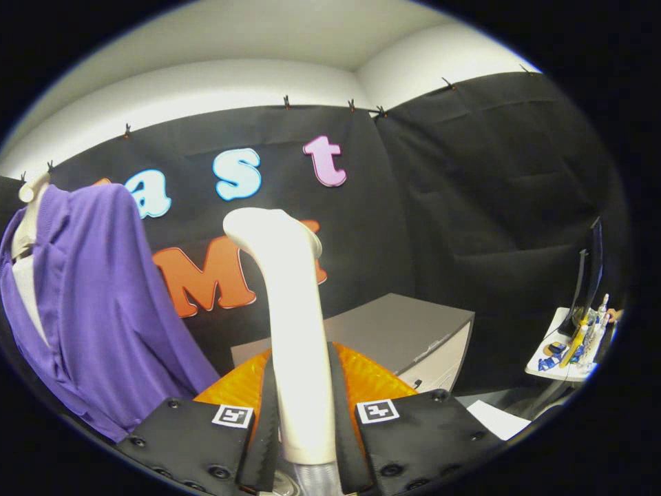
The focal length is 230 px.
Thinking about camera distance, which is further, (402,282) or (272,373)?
(402,282)

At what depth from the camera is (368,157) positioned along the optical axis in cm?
114.0

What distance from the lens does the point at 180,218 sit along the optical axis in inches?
29.71

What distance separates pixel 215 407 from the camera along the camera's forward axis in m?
0.054

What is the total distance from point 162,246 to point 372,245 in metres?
0.960

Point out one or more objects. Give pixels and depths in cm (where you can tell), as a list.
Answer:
- small white table (538,364)
- dark monitor (589,276)
- garment steamer (293,330): 11.1 cm
- pale hanger (31,189)
- purple garment (100,303)
- grey cabinet (396,330): 47.8 cm

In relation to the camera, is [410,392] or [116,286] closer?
[410,392]

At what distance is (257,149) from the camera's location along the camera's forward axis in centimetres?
89.7

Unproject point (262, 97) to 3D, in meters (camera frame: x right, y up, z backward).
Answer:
(-0.360, 1.026, -0.995)

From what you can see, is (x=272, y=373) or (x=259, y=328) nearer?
(x=272, y=373)

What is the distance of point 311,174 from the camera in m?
0.998

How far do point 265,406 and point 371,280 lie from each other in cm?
107.1

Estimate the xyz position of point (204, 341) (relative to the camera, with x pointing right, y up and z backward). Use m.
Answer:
(-0.529, -0.459, -0.778)

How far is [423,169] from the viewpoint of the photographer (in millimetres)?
1097

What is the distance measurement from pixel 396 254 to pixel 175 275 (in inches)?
41.87

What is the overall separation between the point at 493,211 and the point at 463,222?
181 mm

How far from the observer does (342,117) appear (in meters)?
1.107

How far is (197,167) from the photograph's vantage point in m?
0.783
